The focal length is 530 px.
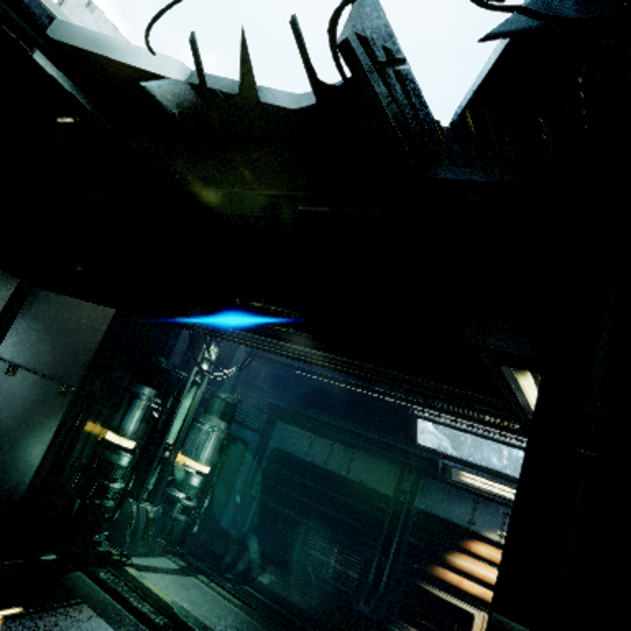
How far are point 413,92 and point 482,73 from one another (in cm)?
26

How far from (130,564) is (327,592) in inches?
162

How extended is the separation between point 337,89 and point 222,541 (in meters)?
11.0

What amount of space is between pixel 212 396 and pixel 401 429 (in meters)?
3.83

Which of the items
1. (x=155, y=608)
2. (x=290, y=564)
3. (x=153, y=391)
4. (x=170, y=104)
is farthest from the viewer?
(x=290, y=564)

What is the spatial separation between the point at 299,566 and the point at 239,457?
252 centimetres

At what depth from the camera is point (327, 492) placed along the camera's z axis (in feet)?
39.7

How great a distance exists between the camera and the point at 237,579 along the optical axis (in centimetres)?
1050

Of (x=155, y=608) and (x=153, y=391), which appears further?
(x=153, y=391)

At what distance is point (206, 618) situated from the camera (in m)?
7.63

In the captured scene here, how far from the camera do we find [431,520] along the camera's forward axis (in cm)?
1094

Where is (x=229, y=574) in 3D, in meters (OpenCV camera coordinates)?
(-1.73, 4.93, 10.59)

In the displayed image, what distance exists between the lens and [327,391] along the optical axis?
11842mm

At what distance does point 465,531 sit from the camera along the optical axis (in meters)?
10.7

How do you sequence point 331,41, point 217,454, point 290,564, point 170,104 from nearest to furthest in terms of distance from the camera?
point 331,41 < point 170,104 < point 217,454 < point 290,564

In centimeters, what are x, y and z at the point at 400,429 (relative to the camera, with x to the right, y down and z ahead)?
(161, 222, 1113)

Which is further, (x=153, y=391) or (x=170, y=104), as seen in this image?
(x=153, y=391)

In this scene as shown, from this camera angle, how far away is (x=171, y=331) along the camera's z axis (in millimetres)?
9895

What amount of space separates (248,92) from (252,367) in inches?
431

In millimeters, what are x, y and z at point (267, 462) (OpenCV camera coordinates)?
(-1235, 3451, 12948)

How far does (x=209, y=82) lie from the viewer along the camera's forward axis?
96.5 inches

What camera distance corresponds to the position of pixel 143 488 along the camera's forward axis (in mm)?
9287

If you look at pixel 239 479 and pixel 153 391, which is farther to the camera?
pixel 239 479
